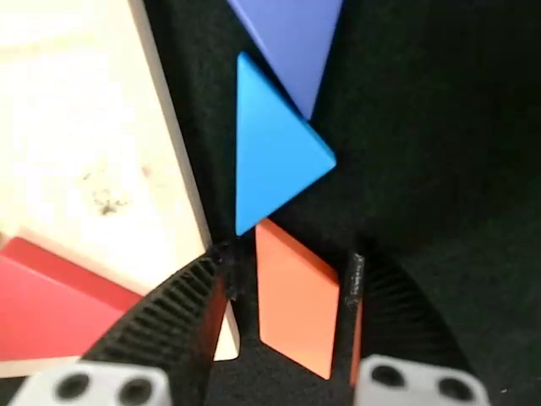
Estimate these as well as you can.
What is the direct line distance between the purple triangle seen at (x=292, y=34) and the blue triangle seen at (x=270, y=160)?
2.9 centimeters
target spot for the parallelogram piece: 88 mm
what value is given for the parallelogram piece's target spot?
the target spot for the parallelogram piece is given as 88 mm.
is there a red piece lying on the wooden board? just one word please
yes
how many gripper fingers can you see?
two
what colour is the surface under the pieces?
black
